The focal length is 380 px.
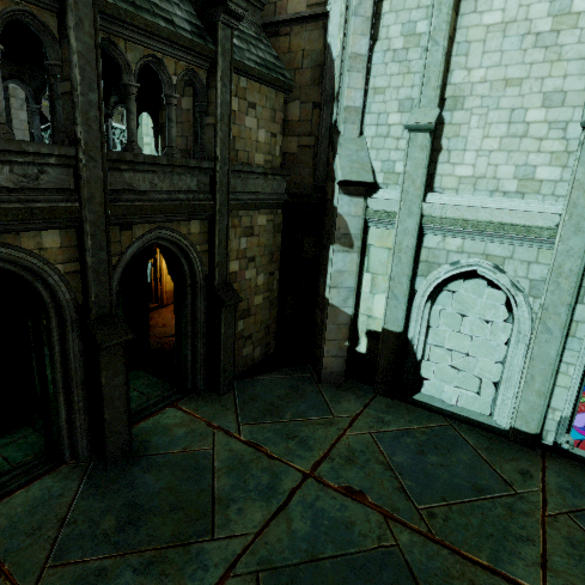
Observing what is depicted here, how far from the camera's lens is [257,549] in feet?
20.4

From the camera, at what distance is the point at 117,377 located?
24.3ft

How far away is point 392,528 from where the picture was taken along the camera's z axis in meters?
6.76

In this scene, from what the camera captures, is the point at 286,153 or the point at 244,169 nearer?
the point at 244,169

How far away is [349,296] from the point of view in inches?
422

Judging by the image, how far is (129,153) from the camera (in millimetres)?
7000

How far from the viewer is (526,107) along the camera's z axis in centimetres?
815

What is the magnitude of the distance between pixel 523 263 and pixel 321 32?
26.3 ft

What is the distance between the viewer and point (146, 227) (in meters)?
7.85

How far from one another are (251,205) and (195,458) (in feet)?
20.4

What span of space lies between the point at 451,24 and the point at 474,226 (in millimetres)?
4598

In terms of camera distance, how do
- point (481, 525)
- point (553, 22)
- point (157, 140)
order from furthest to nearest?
1. point (157, 140)
2. point (553, 22)
3. point (481, 525)

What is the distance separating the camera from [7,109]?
20297mm

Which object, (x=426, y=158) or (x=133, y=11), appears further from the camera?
(x=426, y=158)

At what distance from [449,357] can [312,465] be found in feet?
15.9

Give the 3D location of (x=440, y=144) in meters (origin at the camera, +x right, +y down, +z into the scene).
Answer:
(3.59, -3.60, 9.15)

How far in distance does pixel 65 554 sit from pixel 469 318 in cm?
948

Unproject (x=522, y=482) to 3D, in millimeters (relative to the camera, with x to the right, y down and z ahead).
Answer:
(4739, 3912, 8010)

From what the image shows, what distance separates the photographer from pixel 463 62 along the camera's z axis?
8.66m

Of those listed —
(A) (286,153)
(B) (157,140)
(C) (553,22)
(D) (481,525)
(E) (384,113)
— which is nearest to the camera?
(D) (481,525)

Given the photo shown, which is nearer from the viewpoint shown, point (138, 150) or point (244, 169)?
point (138, 150)

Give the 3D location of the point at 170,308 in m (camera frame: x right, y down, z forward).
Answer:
(-4.93, 0.61, 15.52)

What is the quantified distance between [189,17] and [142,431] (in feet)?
29.7
